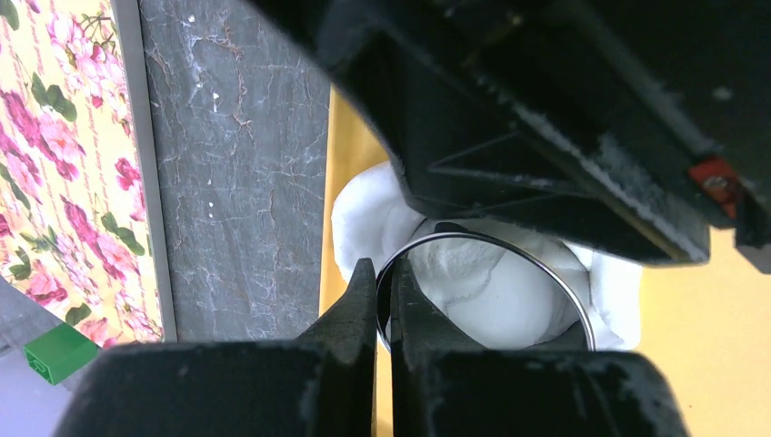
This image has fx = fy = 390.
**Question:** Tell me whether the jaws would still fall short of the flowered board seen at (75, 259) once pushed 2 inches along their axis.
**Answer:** Yes

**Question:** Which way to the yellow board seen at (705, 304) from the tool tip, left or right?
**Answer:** From what I can see, right.

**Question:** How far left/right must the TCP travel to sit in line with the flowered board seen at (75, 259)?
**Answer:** It comes to 24.1 centimetres to the left.

